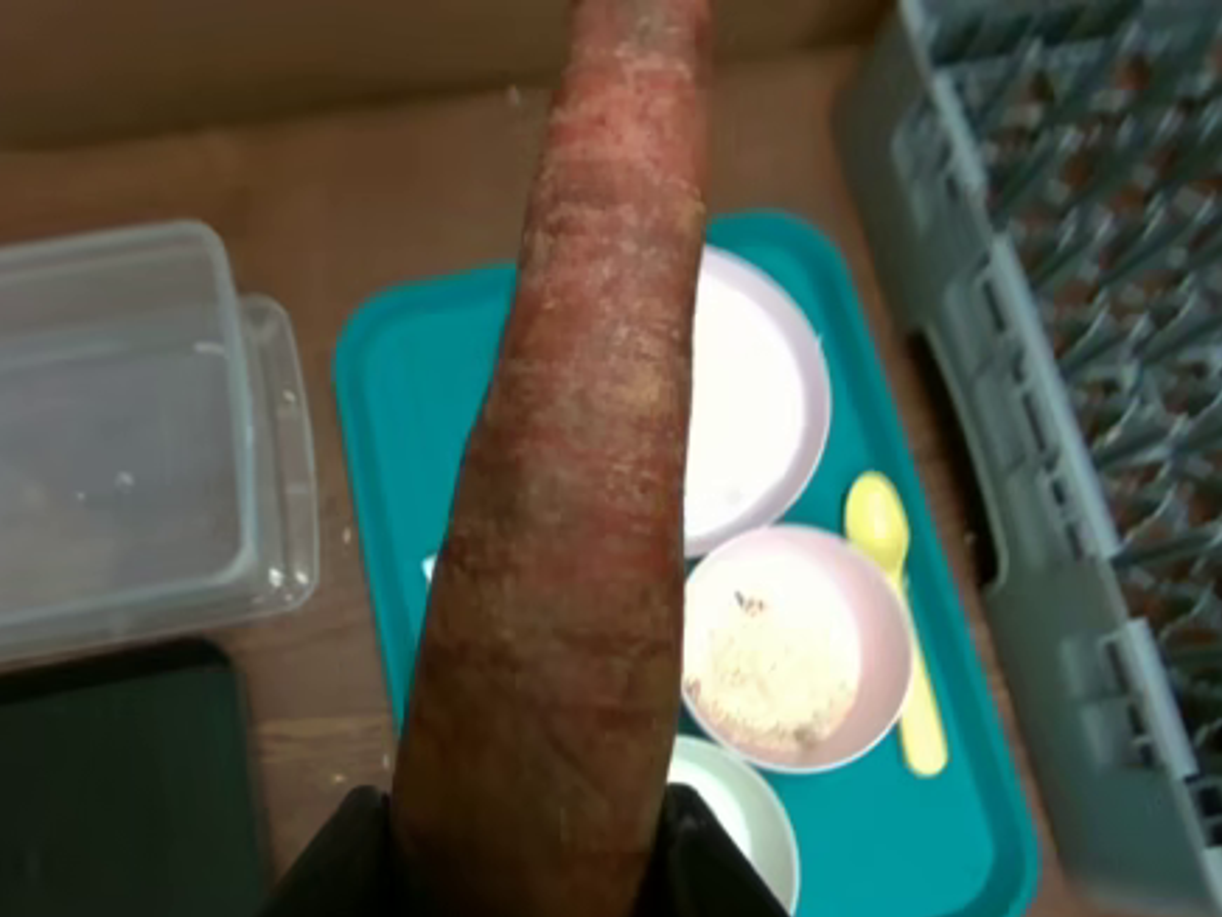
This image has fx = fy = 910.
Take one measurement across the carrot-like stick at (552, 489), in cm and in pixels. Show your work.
Actual size ≈ 2.1 cm
Opposite edges: (462, 472), (682, 515)
Apparent size = sqrt((682 - 462)^2 + (515 - 472)^2) = 224 px
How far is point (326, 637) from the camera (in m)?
0.50
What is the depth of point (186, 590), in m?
0.45
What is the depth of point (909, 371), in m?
0.53
